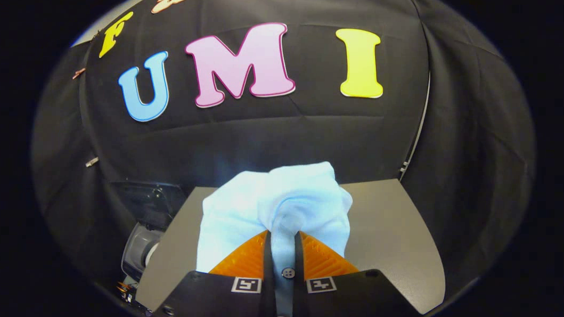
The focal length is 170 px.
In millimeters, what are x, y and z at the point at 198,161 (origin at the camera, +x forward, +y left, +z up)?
(664, 346, -12)

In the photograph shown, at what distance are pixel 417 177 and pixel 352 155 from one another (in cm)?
34.0

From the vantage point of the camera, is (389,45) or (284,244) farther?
(389,45)

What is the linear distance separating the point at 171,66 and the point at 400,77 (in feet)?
2.669

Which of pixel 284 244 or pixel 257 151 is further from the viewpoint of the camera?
pixel 257 151

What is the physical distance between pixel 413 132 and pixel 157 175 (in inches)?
46.57

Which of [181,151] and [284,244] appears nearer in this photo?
[284,244]

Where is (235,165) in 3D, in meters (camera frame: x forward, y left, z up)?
(0.667, 0.184, -0.031)

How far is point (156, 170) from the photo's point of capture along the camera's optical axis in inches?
27.42

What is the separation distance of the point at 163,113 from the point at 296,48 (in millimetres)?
561

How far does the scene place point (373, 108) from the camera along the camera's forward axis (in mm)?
510

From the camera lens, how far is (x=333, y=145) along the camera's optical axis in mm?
597

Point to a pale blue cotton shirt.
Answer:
[274,204]

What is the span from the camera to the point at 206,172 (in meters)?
0.692

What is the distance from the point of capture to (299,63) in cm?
45.5

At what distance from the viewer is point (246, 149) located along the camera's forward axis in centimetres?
63.0

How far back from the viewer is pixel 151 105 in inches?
21.07

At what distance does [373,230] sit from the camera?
6.88 inches
